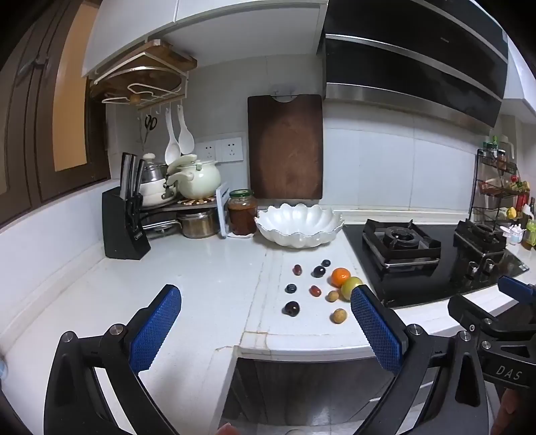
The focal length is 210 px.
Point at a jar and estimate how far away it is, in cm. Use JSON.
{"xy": [241, 206], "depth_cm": 65.7}
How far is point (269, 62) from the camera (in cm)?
58.8
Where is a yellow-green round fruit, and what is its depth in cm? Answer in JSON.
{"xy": [352, 281], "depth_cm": 36.6}
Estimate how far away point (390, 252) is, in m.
0.445
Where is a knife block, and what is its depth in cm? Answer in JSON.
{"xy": [125, 242], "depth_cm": 53.3}
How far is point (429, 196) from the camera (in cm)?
69.2
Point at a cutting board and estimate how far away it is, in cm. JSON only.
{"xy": [285, 132], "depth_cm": 66.8}
